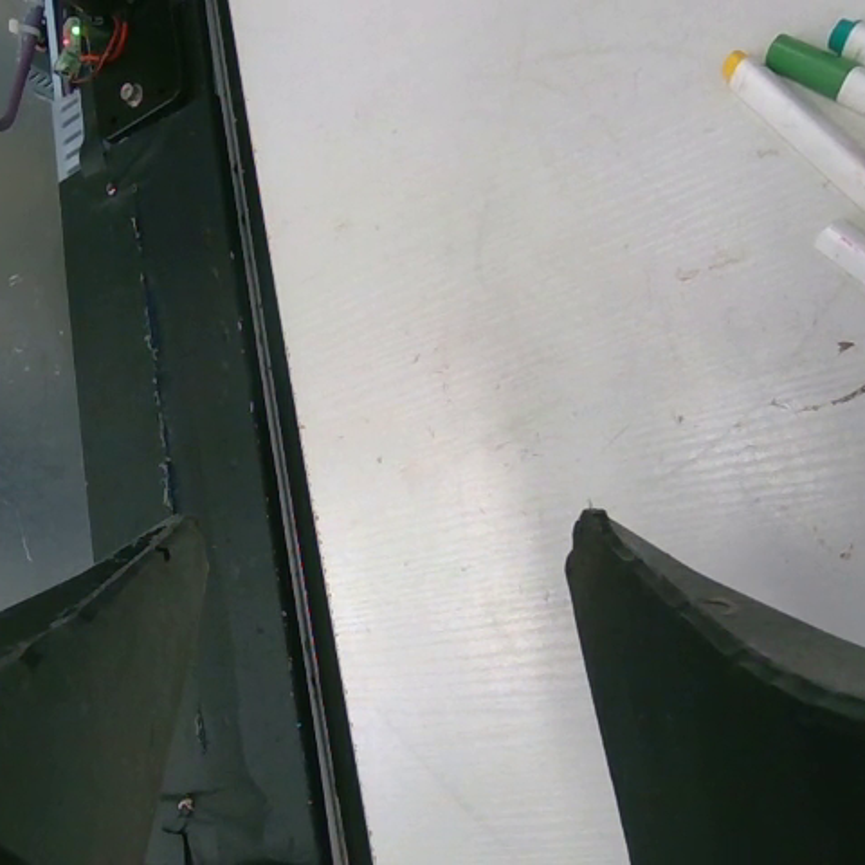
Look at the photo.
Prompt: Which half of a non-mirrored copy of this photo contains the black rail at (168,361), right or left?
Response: Left.

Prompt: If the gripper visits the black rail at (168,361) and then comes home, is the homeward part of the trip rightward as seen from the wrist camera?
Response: Yes.

